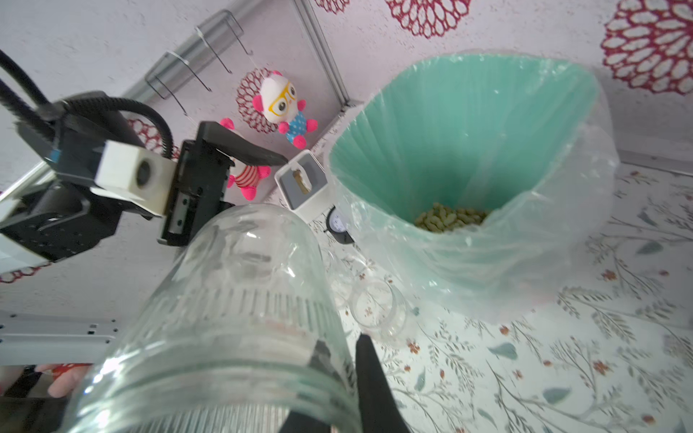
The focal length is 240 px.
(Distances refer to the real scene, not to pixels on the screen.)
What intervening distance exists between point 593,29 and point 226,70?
73.2 cm

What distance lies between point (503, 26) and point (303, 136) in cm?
55.2

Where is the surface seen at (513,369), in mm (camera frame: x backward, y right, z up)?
(-323, 227, -197)

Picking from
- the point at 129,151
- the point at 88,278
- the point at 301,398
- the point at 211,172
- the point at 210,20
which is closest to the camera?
the point at 301,398

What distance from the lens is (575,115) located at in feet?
0.693

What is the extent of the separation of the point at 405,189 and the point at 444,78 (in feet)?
0.506

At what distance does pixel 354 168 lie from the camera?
12.68 inches

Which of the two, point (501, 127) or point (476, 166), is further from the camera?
point (476, 166)

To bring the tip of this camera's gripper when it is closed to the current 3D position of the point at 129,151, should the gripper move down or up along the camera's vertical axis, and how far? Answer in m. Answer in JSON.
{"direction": "up", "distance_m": 0.091}

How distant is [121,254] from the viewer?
653 millimetres

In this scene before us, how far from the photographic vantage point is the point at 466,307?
28.1 cm

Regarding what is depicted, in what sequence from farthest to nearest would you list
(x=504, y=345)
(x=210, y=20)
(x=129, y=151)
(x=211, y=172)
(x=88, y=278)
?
(x=88, y=278), (x=210, y=20), (x=504, y=345), (x=211, y=172), (x=129, y=151)

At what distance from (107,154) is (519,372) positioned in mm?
488

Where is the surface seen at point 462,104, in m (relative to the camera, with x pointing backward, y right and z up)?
(-0.318, 0.156, 0.132)

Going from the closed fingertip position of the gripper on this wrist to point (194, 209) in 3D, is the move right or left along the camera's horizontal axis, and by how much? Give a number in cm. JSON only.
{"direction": "left", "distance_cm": 15.1}

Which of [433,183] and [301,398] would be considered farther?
[433,183]

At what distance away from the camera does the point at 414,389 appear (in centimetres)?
35.7

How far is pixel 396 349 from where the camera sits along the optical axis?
39.3cm

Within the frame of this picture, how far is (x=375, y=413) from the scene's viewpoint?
0.199 ft

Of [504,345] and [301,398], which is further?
[504,345]

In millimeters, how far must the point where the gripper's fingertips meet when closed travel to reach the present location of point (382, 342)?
353

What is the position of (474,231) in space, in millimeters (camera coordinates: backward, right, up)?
(-171, 92, -13)

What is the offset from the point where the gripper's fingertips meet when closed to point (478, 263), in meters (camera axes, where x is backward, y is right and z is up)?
(-0.101, 0.108, 0.011)

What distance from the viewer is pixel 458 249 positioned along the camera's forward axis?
177mm

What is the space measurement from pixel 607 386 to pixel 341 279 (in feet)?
1.264

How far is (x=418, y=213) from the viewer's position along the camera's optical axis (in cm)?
43.1

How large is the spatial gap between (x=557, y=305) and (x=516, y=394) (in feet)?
0.413
